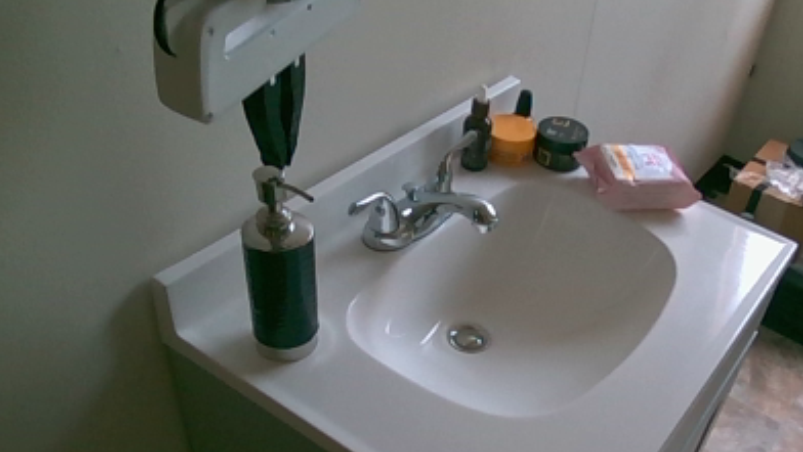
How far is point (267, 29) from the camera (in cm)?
54.9
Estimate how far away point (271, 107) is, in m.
0.607
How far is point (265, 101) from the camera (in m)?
0.596
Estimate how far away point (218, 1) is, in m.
0.493
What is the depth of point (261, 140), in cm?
63.7
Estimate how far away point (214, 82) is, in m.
0.520
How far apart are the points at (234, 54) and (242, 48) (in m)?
0.009
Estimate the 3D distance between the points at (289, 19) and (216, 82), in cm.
8.1
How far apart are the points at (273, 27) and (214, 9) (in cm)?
6.6
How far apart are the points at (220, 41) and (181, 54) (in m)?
0.025
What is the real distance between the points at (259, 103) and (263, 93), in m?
0.014
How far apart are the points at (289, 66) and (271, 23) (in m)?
0.060
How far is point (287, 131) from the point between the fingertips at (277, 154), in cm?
2.3
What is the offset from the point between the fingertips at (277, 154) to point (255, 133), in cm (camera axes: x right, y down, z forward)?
-0.8, -0.9, -3.4
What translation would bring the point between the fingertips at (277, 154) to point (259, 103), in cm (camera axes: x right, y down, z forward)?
0.7, -2.4, -6.7
